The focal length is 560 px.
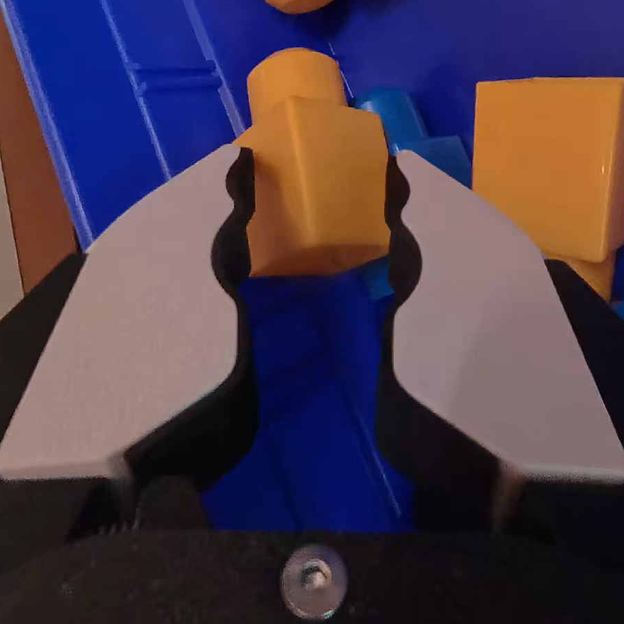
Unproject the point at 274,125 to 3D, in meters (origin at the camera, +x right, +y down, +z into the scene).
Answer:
(-0.009, -0.046, 0.130)

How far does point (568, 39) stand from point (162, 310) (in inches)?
4.77

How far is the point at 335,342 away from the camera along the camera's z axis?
16.4cm

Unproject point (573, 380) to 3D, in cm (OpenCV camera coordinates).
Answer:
(3.4, 0.8, 7.5)

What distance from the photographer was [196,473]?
0.252 feet

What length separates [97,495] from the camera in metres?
0.07

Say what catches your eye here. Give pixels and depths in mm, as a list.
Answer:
- yellow one-stud block [328, 201]: 129 mm

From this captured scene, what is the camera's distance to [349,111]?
134 millimetres

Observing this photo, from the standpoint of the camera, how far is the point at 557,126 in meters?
0.11

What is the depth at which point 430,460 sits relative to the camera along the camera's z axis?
7.5cm

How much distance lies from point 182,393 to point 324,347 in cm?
9.1

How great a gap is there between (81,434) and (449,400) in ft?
0.14

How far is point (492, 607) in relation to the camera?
54 mm

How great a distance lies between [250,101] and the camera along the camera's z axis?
0.15 meters
